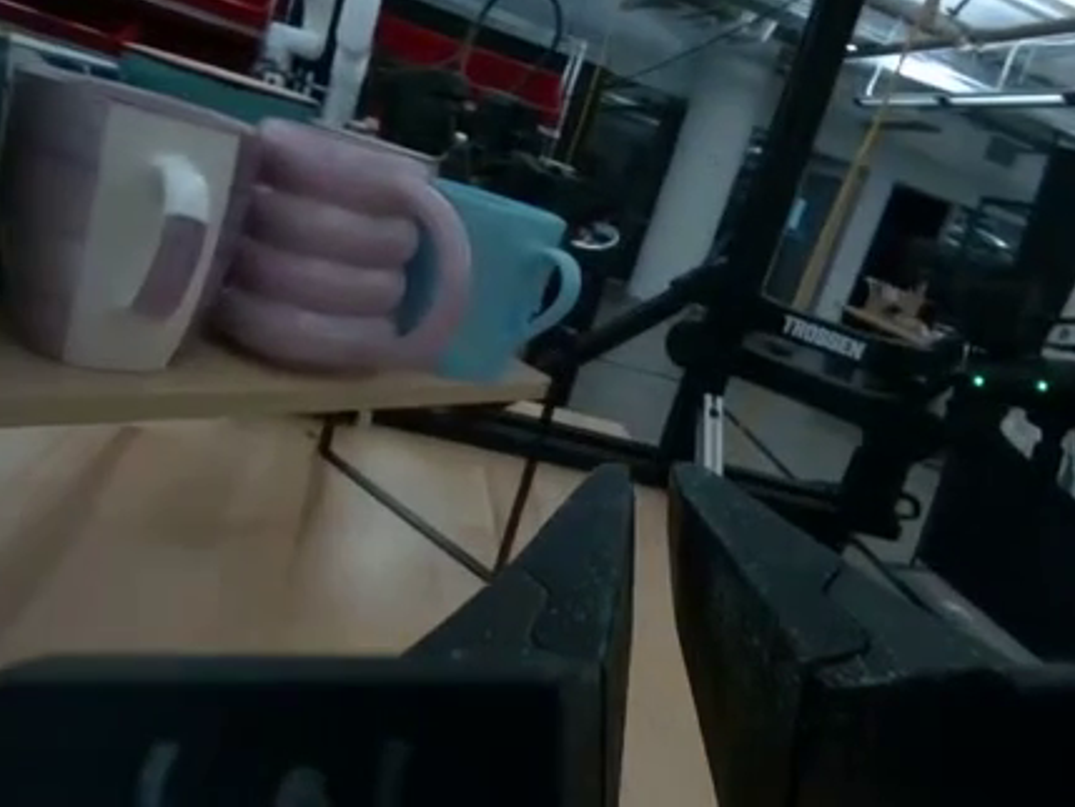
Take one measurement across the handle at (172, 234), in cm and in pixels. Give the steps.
Real size: about 5.7 cm
Edge pixels: (158, 316), (186, 158)
Size in pixels = sqrt((186 - 158)^2 + (316 - 158)^2) = 160 px
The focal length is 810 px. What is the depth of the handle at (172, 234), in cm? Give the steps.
Depth = focal length * real size / size in pixels = 810 * 5.7 / 160 = 28.9 cm
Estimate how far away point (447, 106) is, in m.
0.67
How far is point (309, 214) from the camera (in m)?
0.35
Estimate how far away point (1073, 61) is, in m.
5.15
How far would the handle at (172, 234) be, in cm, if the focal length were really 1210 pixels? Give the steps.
Depth = focal length * real size / size in pixels = 1210 * 5.7 / 160 = 43.1 cm
